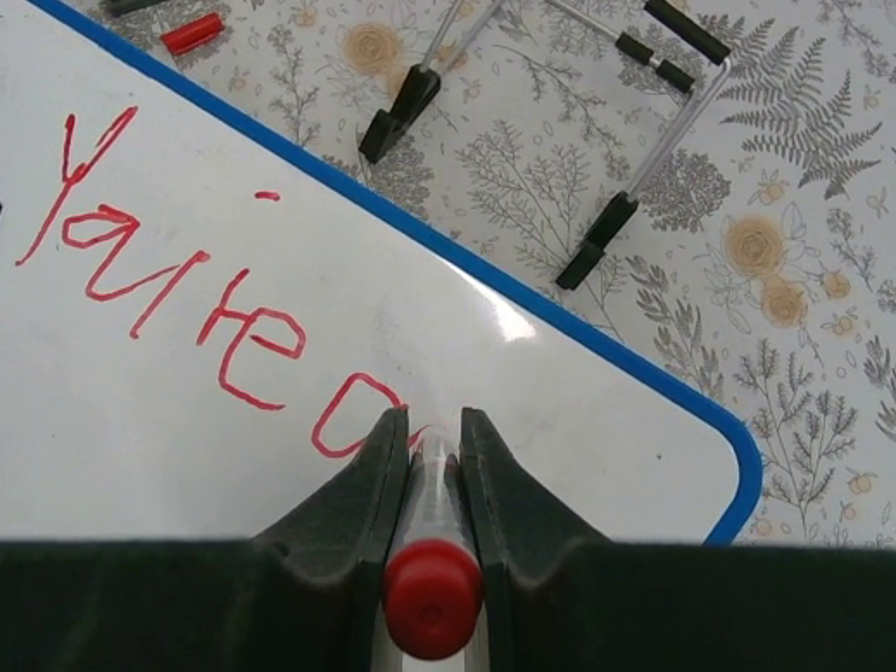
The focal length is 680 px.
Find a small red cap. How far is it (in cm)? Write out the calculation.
Pixel: (434, 579)
Edge pixels: (432, 539), (432, 659)
Apparent size = 659 − 539 = 120 px
Actual size ≈ 1.2 cm
Distance from the camera = focal length × actual size / apparent size = 680 × 1.2 / 120 = 6.8 cm
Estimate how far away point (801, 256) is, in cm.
44.1
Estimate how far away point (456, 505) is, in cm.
9.9
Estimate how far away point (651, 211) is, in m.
0.445
